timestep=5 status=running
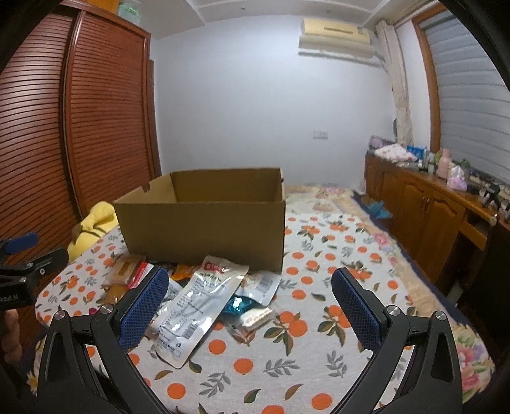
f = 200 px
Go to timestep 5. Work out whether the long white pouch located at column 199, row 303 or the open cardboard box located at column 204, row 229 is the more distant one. The open cardboard box.
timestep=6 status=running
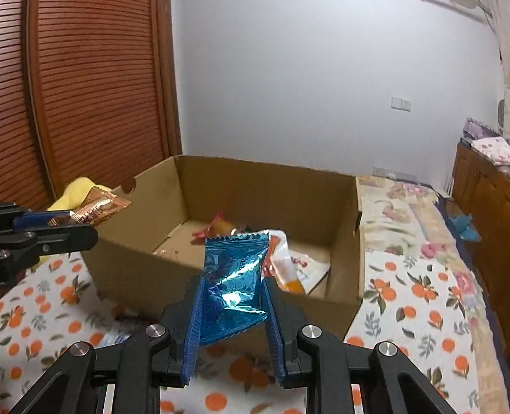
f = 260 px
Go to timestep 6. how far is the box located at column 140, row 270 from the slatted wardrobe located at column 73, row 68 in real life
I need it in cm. 92 cm.
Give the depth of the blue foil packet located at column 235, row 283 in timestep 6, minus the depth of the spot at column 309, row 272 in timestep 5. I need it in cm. -19 cm.
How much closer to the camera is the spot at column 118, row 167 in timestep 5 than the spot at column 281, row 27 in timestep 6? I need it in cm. 69 cm.
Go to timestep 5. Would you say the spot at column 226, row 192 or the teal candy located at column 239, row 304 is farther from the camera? The spot at column 226, row 192.
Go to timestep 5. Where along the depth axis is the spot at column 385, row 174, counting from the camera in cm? 158 cm.
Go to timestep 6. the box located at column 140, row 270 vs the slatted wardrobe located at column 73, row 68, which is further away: The slatted wardrobe.
